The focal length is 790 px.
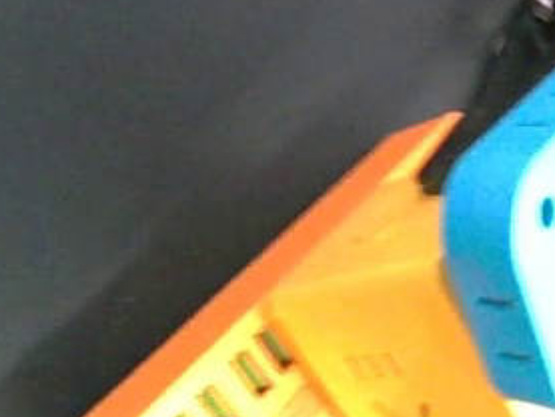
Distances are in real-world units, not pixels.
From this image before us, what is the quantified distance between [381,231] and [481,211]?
47mm

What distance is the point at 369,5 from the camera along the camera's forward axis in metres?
0.30

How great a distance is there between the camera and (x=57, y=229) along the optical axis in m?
0.22

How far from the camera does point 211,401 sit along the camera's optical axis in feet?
0.59

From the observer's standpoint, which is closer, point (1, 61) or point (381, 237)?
point (381, 237)

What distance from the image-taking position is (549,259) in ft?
0.43

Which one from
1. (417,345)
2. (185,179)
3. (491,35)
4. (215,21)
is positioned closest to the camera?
(417,345)

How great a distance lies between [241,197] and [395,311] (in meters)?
0.10

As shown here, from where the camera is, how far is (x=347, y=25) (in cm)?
29.2

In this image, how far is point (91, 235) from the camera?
0.22 m

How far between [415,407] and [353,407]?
0.061 ft

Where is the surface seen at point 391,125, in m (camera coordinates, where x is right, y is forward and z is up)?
(0.042, 0.289, 0.031)

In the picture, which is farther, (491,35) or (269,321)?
(491,35)

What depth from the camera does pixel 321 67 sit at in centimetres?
28.0

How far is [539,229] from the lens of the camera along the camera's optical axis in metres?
0.13

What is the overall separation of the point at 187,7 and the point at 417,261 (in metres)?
0.14

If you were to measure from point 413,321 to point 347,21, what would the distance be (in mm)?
166

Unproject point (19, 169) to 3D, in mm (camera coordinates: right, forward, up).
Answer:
(-67, 217, 10)

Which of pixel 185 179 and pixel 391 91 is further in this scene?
pixel 391 91

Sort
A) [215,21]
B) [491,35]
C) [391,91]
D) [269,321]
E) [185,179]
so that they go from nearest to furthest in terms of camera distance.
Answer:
[269,321], [185,179], [215,21], [391,91], [491,35]

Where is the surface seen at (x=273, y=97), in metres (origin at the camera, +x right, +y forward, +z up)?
(-0.001, 0.265, 0.037)

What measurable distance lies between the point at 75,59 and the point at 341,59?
0.316 feet

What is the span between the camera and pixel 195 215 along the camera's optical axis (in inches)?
9.38
